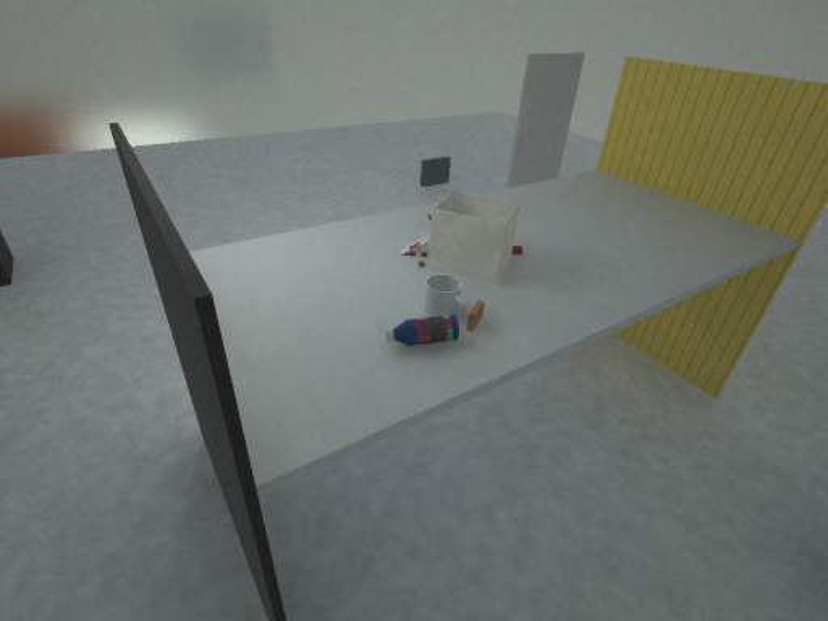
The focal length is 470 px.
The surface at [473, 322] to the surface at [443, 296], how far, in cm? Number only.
9.3

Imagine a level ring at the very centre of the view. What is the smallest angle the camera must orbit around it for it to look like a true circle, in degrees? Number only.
56

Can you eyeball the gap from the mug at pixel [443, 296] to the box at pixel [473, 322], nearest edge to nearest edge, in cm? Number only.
1.8

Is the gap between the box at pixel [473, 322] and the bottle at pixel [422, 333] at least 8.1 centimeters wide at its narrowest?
No

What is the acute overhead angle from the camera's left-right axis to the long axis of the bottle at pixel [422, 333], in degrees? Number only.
15

